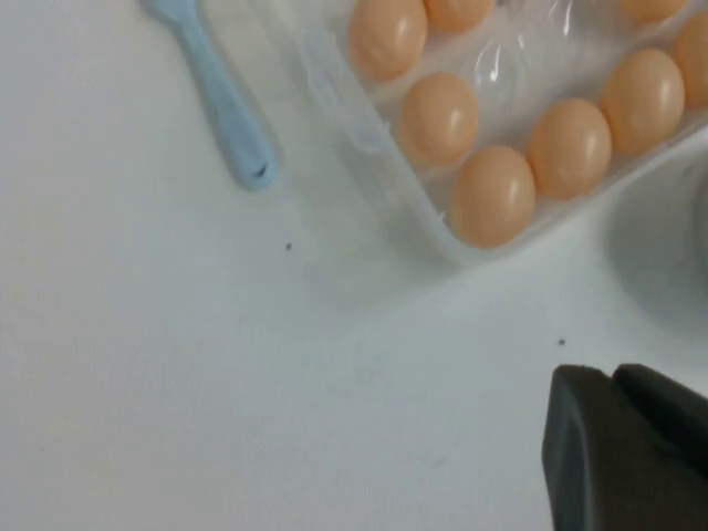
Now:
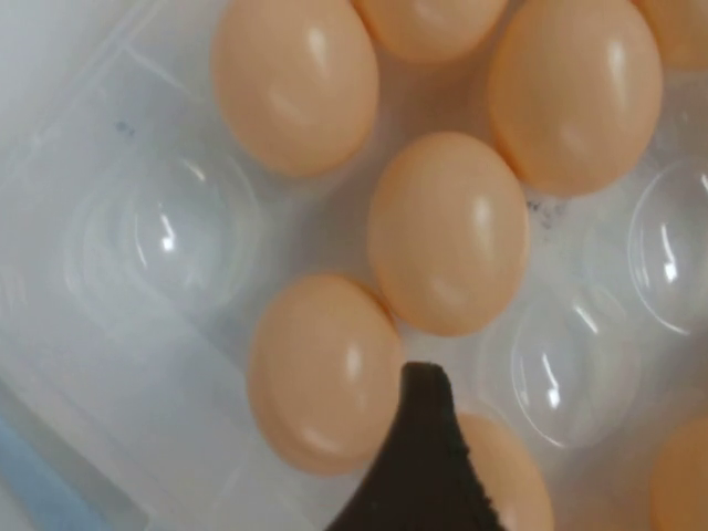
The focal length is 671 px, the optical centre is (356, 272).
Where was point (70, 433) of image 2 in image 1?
[241, 76]
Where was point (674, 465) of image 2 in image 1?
[565, 114]
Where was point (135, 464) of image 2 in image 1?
[272, 101]
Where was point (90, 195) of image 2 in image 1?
out of view
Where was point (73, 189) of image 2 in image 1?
out of view
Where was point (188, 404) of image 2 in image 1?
[312, 76]
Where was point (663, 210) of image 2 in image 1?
[591, 27]
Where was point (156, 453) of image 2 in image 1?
[286, 98]
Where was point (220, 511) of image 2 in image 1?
[312, 137]
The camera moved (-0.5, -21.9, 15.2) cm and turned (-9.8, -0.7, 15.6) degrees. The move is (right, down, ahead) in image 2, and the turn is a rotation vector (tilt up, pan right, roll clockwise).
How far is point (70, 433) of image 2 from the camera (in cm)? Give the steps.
Same point in image 1: (241, 76)
Lens distortion: small
Corrected for the turn = (241, 76) rotated by (9.8, 0.7, -15.6) degrees = (175, -14)
Shift in y = -14 − 433 = -447 px
Pixels from centre = -14 − 272 = -286 px
Depth = (focal length × move down − pixels from centre × move ahead) / shift = (671 × (-21.9) − (-286) × 15.2) / (-447) = (-14694.9 − (-4347.2)) / (-447) = -10347.7 / (-447) = 23.1 cm
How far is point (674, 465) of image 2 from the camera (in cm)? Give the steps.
Same point in image 1: (565, 114)
Lens distortion: small
Corrected for the turn = (565, 114) rotated by (9.8, 0.7, -15.6) degrees = (518, -70)
Shift in y = -70 − 465 = -535 px
Pixels from centre = -70 − 272 = -342 px
Depth = (focal length × move down − pixels from centre × move ahead) / shift = (671 × (-21.9) − (-342) × 15.2) / (-535) = (-14694.9 − (-5198.4)) / (-535) = -9496.5 / (-535) = 17.8 cm
